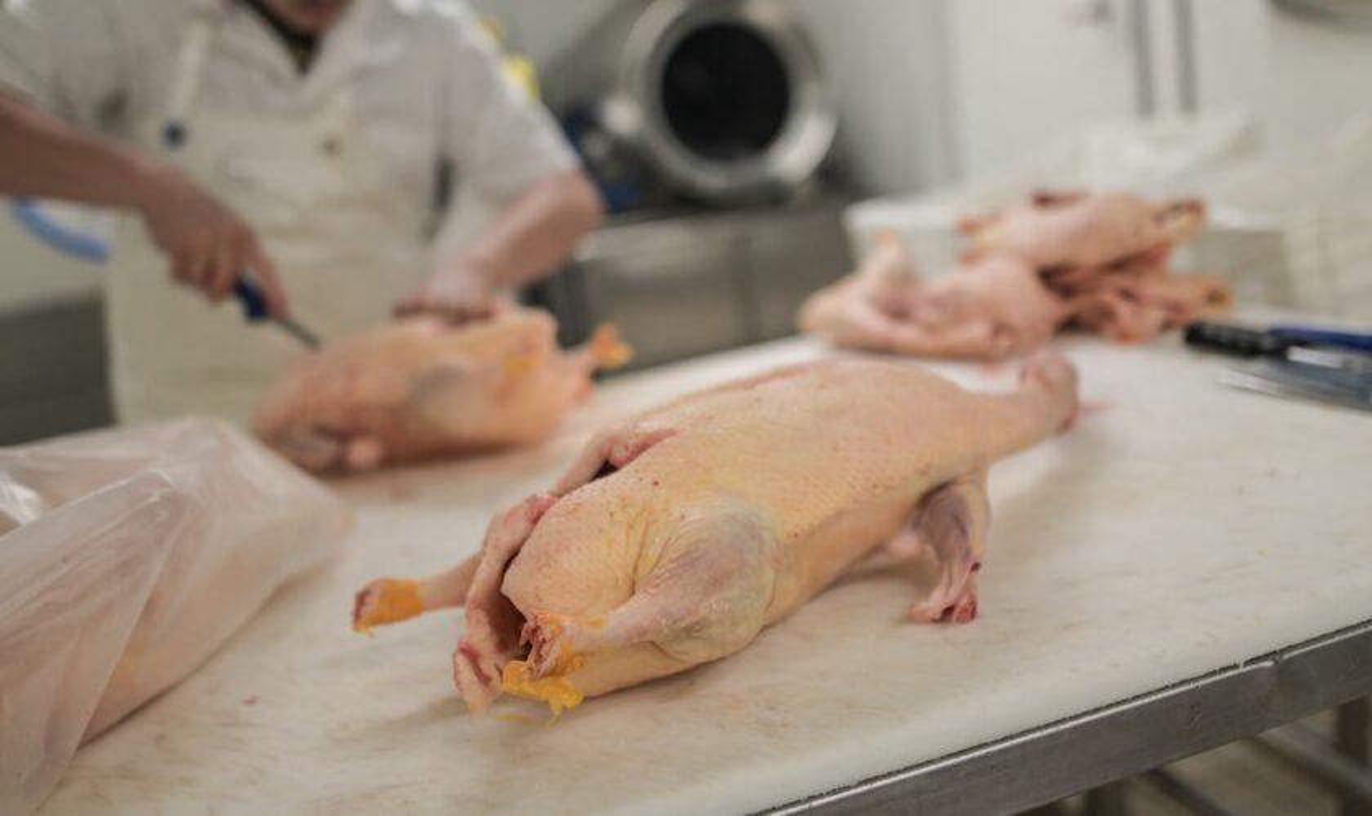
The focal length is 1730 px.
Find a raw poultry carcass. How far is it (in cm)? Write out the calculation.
Pixel: (730, 524)
Edges: (358, 627), (1073, 392)
Apparent size = sqrt((1073 - 358)^2 + (627 - 392)^2) = 753 px
Actual size: about 48.8 cm
Distance = focal length * actual size / apparent size = 1730 * 48.8 / 753 = 112.1 cm
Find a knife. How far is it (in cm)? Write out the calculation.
Pixel: (263, 312)
Edges: (234, 284), (316, 348)
Apparent size = sqrt((316 - 234)^2 + (348 - 284)^2) = 104 px
Actual size: about 9.9 cm
Distance = focal length * actual size / apparent size = 1730 * 9.9 / 104 = 164.7 cm
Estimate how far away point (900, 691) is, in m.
1.046
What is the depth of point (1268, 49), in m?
1.992
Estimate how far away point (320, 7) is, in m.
1.765
